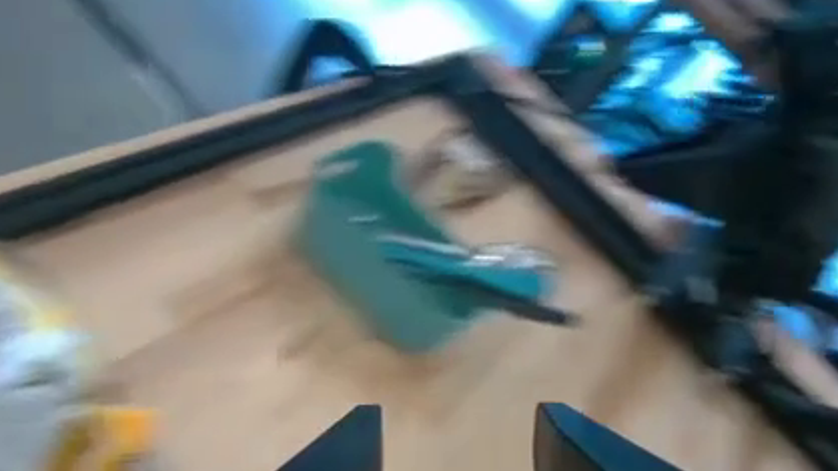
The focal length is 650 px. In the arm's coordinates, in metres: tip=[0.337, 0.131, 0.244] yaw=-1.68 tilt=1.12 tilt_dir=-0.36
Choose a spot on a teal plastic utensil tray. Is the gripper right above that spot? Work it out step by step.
Teal plastic utensil tray: at (415, 313)
Spot straight below the gripper: below the image
Offset right in the image ≈ 0.097 m
Offset up in the image ≈ 0.226 m
Image right, in the arm's axes = (cos(yaw), sin(yaw)) = (cos(-1.68), sin(-1.68)) = (-0.109, -0.994)
Image up, in the arm's axes = (-sin(yaw), cos(yaw)) = (0.994, -0.109)
Move = offset right × image right + offset up × image up = 0.097 × (-0.109, -0.994) + 0.226 × (0.994, -0.109) = (0.214, -0.121) m
Target = tip + move = (0.337, 0.131) + (0.214, -0.121) = (0.551, 0.010) m
Distance to move = √(0.214² + (-0.121)²) = 0.246 m
Lined up (within 0.02 m)? 0.246 ≥ 0.02, so no
